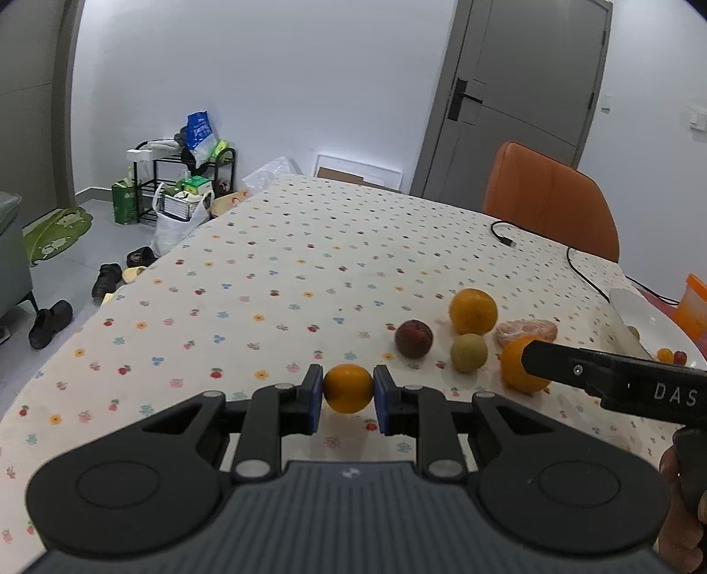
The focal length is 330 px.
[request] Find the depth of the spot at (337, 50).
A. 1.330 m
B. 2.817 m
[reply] A
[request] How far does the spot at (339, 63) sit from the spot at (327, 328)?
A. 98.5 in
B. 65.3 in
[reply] B
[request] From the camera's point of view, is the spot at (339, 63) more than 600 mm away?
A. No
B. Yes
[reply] B
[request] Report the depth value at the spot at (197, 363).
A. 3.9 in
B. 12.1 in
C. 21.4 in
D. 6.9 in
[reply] D
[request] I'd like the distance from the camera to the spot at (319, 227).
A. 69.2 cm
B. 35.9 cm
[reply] B
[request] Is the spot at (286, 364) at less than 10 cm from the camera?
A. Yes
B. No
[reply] B
